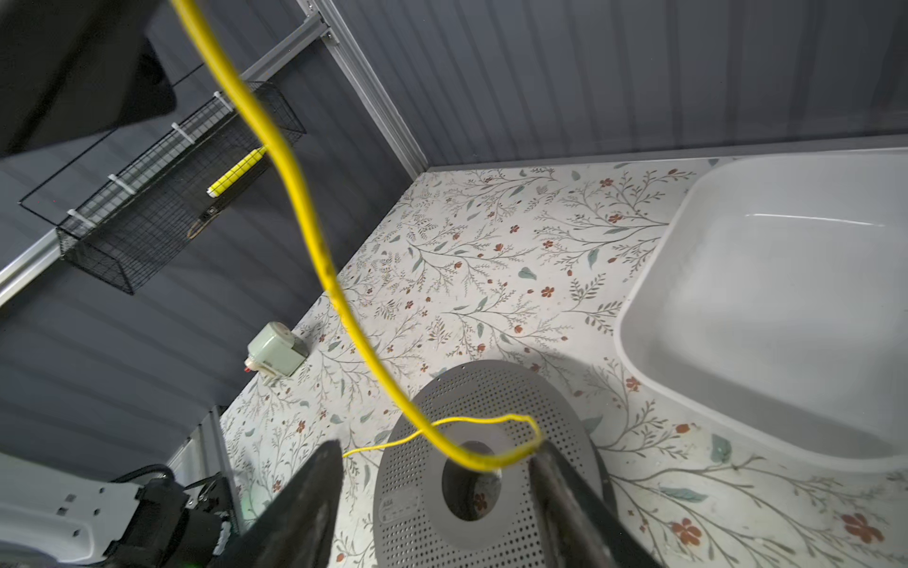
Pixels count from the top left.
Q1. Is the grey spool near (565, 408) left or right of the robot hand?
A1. right

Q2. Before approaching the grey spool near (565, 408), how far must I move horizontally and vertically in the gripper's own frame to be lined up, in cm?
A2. right: 10.5 / down: 11.6

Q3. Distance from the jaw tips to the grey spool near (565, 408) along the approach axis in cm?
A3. 12.0

